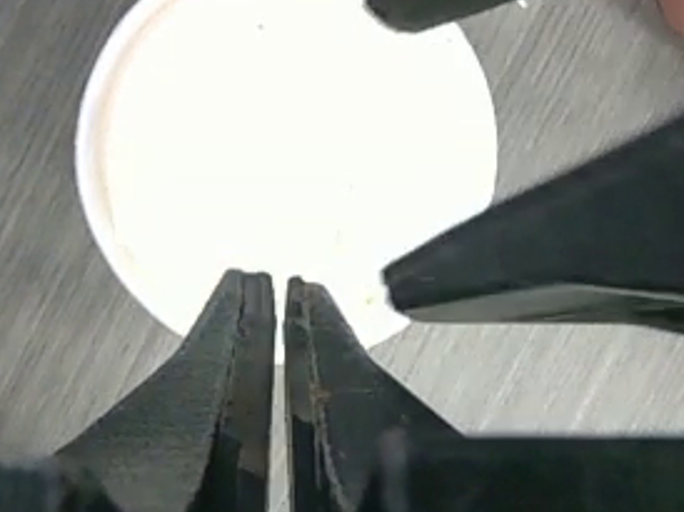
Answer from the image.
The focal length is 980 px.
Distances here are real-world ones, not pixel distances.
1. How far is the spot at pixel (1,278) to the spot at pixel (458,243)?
Around 23 cm
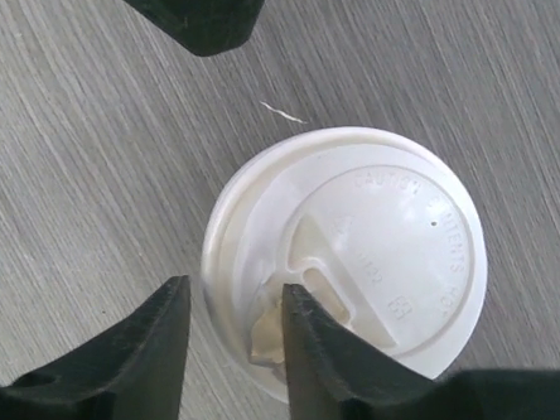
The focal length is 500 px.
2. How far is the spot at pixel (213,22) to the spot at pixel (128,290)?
Around 18 cm
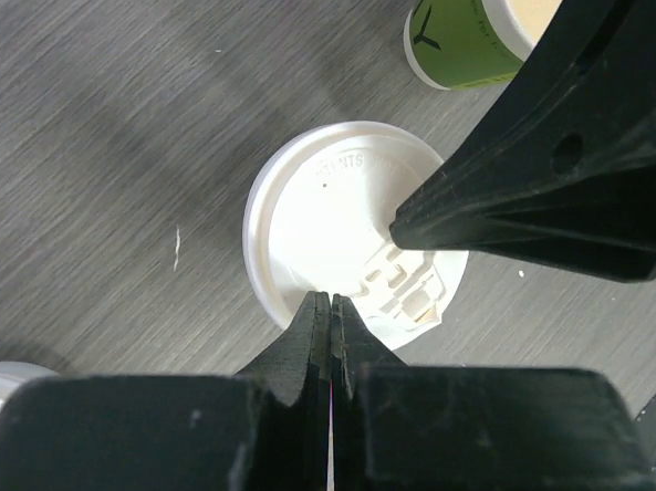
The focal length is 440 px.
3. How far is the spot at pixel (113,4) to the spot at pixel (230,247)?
Around 14 cm
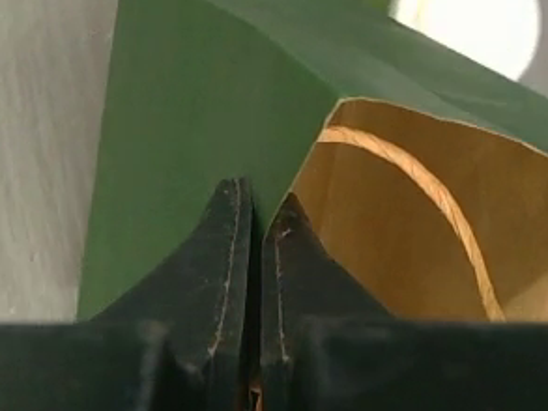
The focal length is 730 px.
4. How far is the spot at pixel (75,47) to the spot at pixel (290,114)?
Around 32 cm
